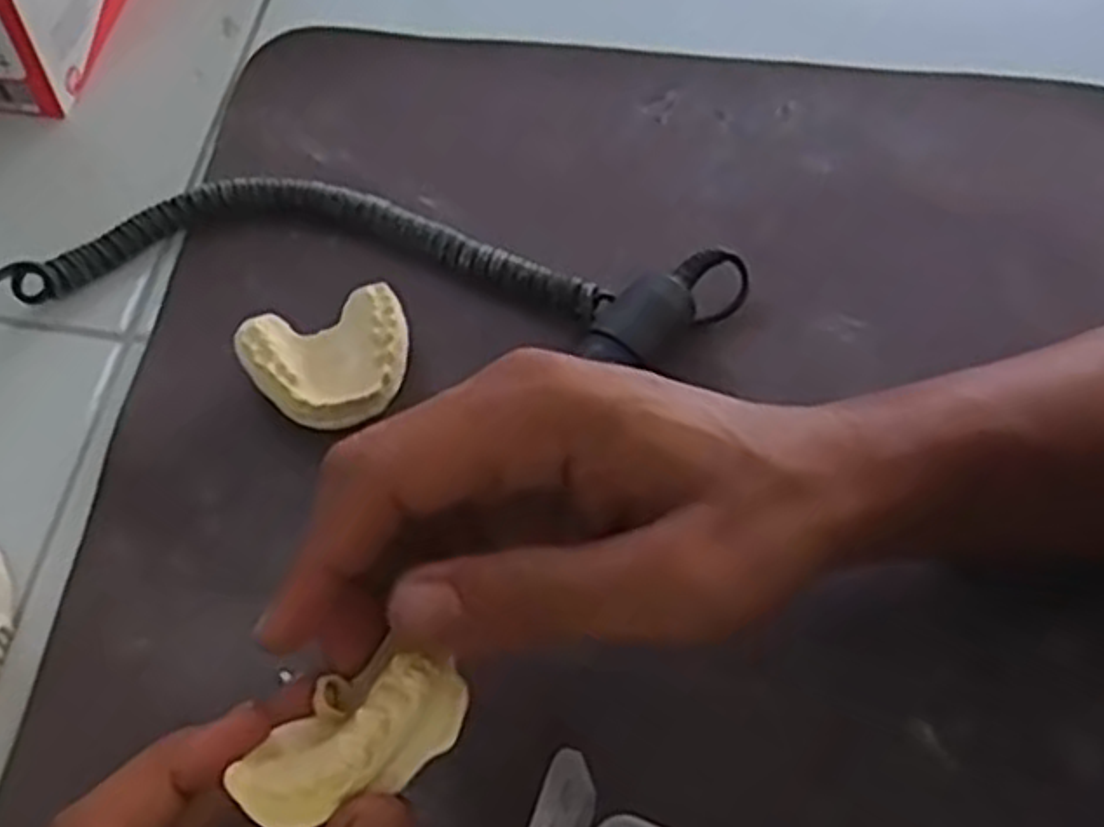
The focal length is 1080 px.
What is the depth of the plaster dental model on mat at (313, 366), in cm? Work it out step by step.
Endpoints: (240, 366), (407, 320)
Actual span ≈ 6.3 cm
Apparent span = √((407 − 240)² + (366 − 320)²) = 173 px
Distance from the camera = focal length × actual span / apparent span = 1080 × 6.3 / 173 = 39.3 cm
